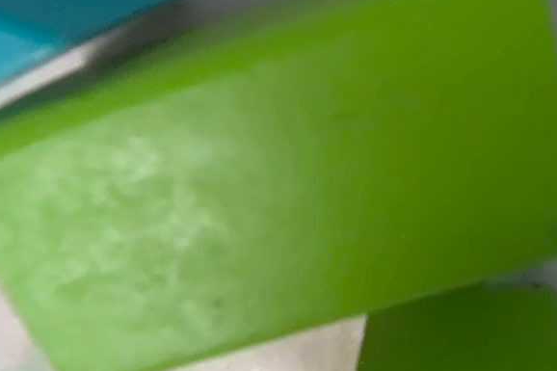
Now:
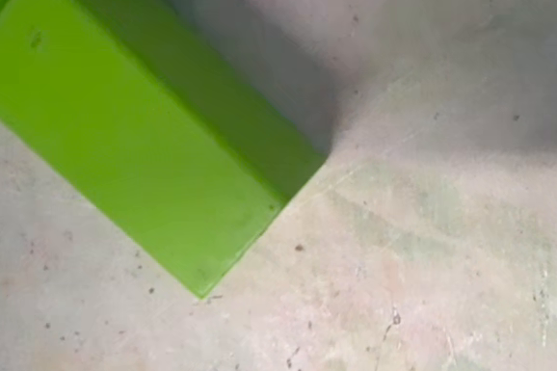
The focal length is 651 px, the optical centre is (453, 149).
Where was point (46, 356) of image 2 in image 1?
out of view
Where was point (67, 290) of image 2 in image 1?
out of view
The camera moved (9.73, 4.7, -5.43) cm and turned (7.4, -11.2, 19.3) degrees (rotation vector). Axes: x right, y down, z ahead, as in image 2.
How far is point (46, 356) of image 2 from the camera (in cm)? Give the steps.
Same point in image 1: out of view, so can't triangulate
Estimated depth ≈ 17.2 cm
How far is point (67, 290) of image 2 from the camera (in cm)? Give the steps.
Same point in image 1: out of view, so can't triangulate
Estimated depth ≈ 16.7 cm
